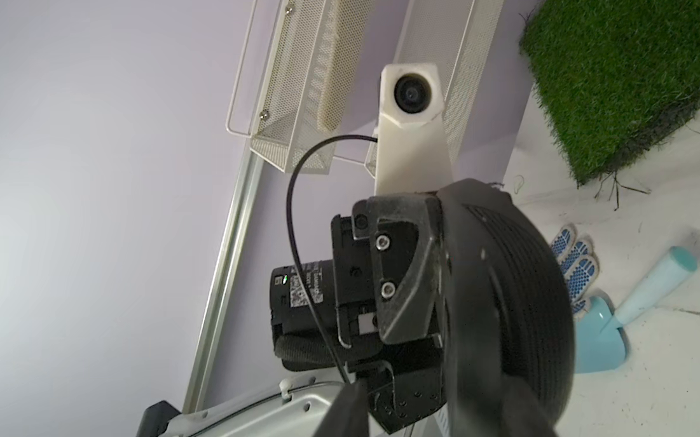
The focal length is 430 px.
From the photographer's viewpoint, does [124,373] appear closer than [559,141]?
No

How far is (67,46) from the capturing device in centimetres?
59.7

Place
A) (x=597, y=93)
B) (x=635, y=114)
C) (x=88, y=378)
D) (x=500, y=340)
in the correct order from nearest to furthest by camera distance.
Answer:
(x=500, y=340) < (x=635, y=114) < (x=597, y=93) < (x=88, y=378)

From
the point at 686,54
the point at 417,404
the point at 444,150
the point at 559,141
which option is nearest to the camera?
the point at 444,150

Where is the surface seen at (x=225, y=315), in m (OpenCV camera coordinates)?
(-0.187, 0.137, 0.751)

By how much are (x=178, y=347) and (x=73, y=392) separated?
0.151 metres

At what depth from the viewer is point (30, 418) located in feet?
2.527

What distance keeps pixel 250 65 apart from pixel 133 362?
464mm

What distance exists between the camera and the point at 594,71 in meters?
0.479

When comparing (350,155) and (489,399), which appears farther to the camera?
(350,155)

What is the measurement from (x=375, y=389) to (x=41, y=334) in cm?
59.9

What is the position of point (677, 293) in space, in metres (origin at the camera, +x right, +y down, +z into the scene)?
(0.312, 0.068, 0.369)

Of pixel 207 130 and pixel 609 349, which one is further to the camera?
pixel 207 130

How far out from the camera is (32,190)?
0.655 m

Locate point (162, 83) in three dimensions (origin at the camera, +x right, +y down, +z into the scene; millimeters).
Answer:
(-248, -176, 624)

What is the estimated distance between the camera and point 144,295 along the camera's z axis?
2.387 feet

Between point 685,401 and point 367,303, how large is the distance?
33.3 cm

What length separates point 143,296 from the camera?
2.386 ft

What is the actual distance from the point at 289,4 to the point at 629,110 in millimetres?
455

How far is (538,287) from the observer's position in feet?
0.343

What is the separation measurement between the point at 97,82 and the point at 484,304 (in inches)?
25.60

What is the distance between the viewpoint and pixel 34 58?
598 millimetres

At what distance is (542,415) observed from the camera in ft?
0.262
